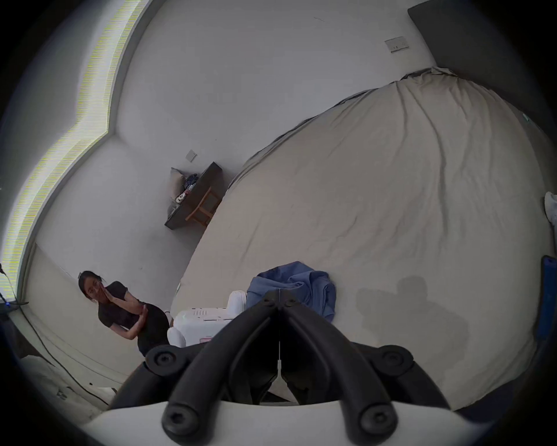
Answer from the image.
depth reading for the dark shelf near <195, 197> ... 1.41 meters.
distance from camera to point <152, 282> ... 1.57 meters.
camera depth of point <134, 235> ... 1.53 meters.
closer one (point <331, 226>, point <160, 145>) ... Point <331, 226>.
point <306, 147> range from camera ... 0.81 meters.
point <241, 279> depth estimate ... 0.52 meters.
